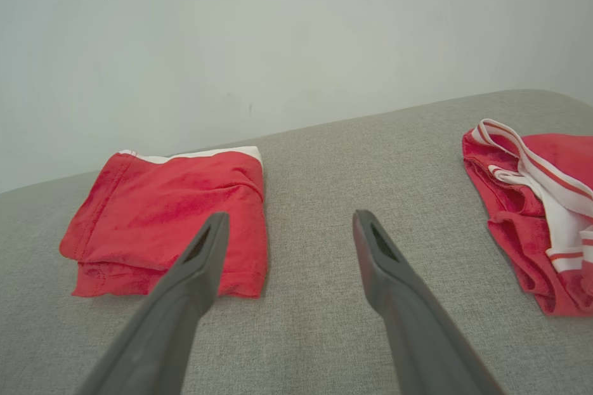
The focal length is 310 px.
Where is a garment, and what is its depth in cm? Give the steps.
Position in the image: (156, 195)
Opposite edges: (68, 228), (263, 221)
Size in pixels = √((263 - 68)² + (228 - 221)²) = 195 px
True size ≈ 16.2 cm
Depth = focal length · true size / size in pixels = 310 · 16.2 / 195 = 25.8 cm
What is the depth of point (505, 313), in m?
0.185
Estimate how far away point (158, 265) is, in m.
0.219
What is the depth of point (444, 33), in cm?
53.2
